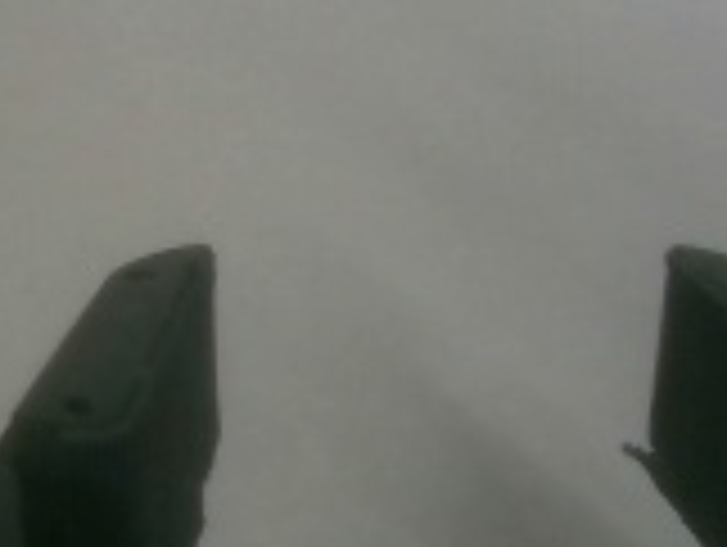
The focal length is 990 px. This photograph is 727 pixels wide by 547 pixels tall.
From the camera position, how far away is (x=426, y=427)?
14.9cm

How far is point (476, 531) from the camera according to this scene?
0.142 meters

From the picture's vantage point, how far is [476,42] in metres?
0.182

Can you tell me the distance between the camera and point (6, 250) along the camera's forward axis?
16.7cm

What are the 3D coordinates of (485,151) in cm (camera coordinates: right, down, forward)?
(2.1, -2.1, 17.1)

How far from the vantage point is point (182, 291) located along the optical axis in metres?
0.091

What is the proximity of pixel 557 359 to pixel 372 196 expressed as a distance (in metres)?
0.042

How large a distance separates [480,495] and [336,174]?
6.0cm

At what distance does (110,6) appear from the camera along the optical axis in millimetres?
192

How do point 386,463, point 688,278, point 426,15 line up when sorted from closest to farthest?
point 688,278, point 386,463, point 426,15

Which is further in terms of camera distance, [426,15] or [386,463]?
[426,15]

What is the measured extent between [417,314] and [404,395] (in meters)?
0.014

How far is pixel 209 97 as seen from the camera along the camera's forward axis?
0.180 metres

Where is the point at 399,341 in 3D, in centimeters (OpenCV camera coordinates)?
(0.6, 1.1, 15.6)

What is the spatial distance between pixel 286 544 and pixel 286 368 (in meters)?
0.027

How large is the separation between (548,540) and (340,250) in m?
0.056

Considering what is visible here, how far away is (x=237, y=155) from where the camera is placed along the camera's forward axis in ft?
0.569

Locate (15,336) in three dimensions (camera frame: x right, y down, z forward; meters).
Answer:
(-0.057, 0.010, 0.159)

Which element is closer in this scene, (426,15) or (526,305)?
(526,305)

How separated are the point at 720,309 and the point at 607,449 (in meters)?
0.063

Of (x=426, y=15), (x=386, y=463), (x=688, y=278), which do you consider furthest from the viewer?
(x=426, y=15)

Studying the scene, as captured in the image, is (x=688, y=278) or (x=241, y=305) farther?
(x=241, y=305)

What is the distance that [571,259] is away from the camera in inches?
6.33
